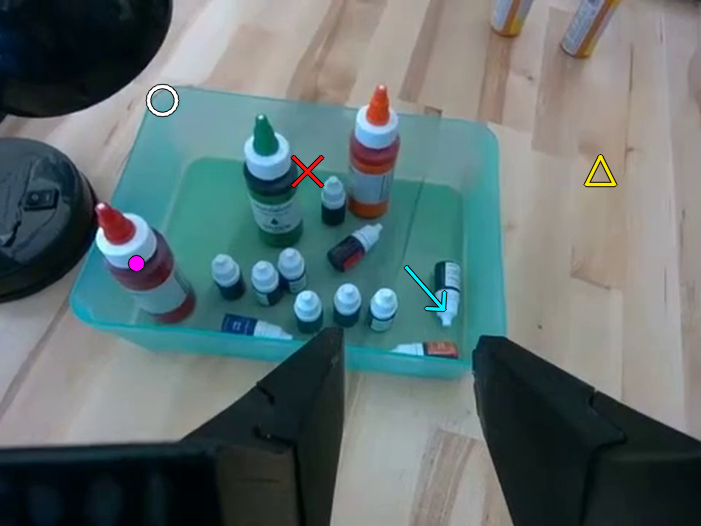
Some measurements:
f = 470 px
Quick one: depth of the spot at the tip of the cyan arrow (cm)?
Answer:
33.4 cm, roughly.
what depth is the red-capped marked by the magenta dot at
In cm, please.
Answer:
Depth: 26.2 cm.
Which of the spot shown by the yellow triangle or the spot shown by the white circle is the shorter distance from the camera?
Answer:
the spot shown by the white circle
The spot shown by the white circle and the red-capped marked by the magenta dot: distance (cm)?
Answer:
roughly 15.0 cm
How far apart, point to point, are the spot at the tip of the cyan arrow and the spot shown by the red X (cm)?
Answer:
Approximately 16.5 cm.
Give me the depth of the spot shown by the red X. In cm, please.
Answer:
40.3 cm.
